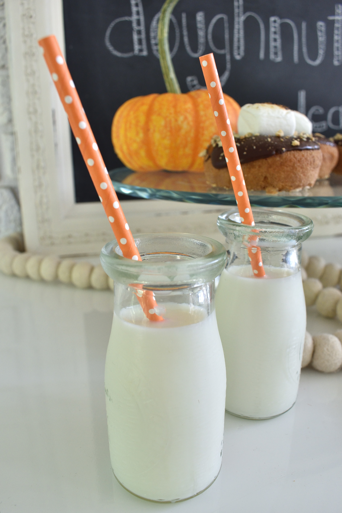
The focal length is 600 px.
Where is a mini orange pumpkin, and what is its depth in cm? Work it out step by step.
Pixel: (167, 130)
Edge pixels: (113, 143), (238, 113)
Size in pixels = √((238 - 113)² + (143 - 113)²) = 129 px
Real size ≈ 10.0 cm
Distance from the camera = focal length · real size / size in pixels = 600 · 10.0 / 129 = 46.5 cm
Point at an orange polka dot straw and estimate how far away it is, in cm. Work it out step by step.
Pixel: (93, 160)
Edge pixels: (46, 37), (155, 318)
Size in pixels = √((155 - 46)² + (318 - 37)²) = 301 px
Real size ≈ 11.9 cm
Distance from the camera = focal length · real size / size in pixels = 600 · 11.9 / 301 = 23.7 cm
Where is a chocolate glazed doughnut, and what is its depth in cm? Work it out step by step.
Pixel: (267, 162)
Edge pixels: (204, 163), (321, 160)
Size in pixels = √((321 - 204)² + (163 - 160)²) = 117 px
Real size ≈ 6.9 cm
Distance from the camera = focal length · real size / size in pixels = 600 · 6.9 / 117 = 35.4 cm
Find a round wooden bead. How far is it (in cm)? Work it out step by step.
Pixel: (307, 350)
Edge pixels: (305, 366), (308, 331)
Size in pixels = √((308 - 305)² + (366 - 331)²) = 35 px
Real size ≈ 2.0 cm
Distance from the camera = focal length · real size / size in pixels = 600 · 2.0 / 35 = 34.3 cm
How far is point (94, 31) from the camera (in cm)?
49.1
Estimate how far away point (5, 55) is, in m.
0.496
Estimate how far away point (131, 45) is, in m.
0.502
